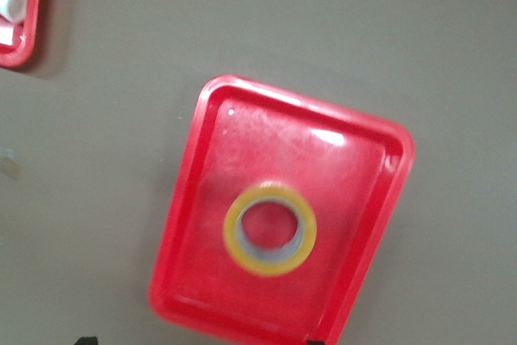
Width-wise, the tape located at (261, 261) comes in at 114 mm.
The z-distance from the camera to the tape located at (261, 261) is 447 mm.
